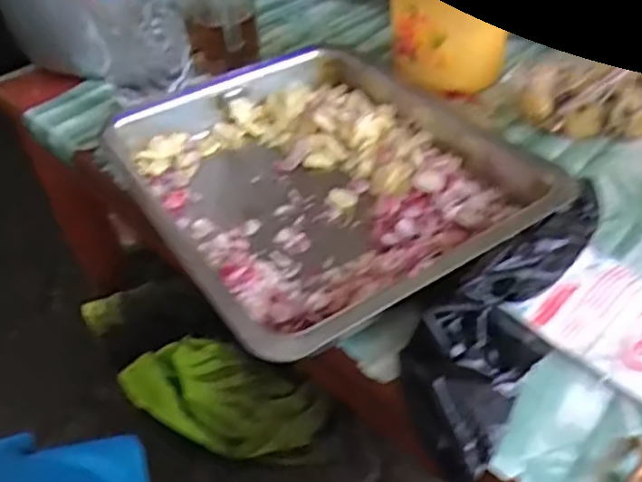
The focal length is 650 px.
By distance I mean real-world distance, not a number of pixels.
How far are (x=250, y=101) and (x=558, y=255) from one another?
1.088ft

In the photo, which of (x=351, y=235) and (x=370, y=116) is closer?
(x=351, y=235)

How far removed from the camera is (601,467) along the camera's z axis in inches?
14.11

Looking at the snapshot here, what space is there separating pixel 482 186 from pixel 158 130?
29.2 cm

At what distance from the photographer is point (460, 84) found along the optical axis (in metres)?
0.626

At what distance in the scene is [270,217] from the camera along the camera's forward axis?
1.722ft

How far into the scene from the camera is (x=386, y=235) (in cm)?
48.4

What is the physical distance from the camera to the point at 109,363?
2.851ft

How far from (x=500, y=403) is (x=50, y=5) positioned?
2.084 ft

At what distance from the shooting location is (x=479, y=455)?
0.366 metres

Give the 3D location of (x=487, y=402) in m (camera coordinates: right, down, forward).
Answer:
(0.097, 0.094, 0.379)

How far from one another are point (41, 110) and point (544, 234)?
0.509 meters

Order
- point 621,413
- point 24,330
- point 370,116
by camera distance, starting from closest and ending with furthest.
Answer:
point 621,413 < point 370,116 < point 24,330

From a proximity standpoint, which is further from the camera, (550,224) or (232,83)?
(232,83)

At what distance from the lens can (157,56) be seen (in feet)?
2.174

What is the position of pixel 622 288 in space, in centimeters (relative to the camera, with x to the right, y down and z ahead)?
(19.6, 3.1, 42.4)

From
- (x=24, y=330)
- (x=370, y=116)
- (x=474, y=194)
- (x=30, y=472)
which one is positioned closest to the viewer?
(x=30, y=472)

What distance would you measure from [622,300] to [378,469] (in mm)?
404

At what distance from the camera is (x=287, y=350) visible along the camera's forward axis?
37.1cm

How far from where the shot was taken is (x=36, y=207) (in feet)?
3.559

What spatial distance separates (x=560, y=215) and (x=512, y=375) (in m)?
0.120

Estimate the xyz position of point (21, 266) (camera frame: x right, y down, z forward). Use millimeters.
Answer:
(-514, 44, 1112)
